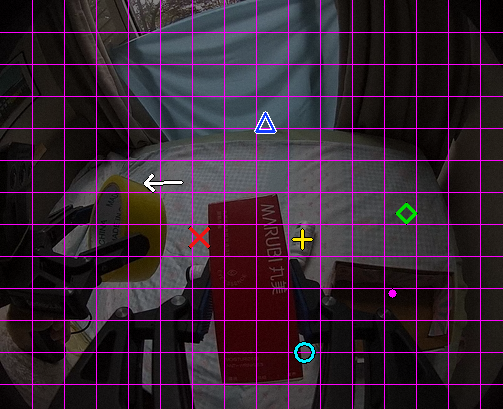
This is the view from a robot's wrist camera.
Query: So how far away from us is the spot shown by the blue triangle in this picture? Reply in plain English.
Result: As far as I can tell, the spot shown by the blue triangle is 98.3 cm from the camera.
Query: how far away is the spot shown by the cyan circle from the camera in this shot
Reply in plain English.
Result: Measured from the camera, the spot shown by the cyan circle is 33.2 cm away.
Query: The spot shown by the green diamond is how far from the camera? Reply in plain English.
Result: The spot shown by the green diamond appears at a camera distance of 43.1 cm.
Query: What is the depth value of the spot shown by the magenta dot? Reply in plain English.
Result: The distance from the camera to the spot shown by the magenta dot comes out to 33.6 cm.
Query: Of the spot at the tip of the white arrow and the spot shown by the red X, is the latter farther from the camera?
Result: no
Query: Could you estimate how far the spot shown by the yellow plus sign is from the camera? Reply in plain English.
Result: The spot shown by the yellow plus sign has a depth from the camera of 44.1 cm.
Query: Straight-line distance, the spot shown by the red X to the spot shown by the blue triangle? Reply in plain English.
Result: In the real scene, the spot shown by the red X and the spot shown by the blue triangle are separated by 74.8 cm, point to point.
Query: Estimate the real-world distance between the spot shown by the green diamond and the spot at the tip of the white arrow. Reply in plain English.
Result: The direct distance between the spot shown by the green diamond and the spot at the tip of the white arrow works out to 101.6 cm.
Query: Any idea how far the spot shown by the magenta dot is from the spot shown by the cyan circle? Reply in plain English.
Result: As the crow flies, the spot shown by the magenta dot to the spot shown by the cyan circle is 24.8 cm.
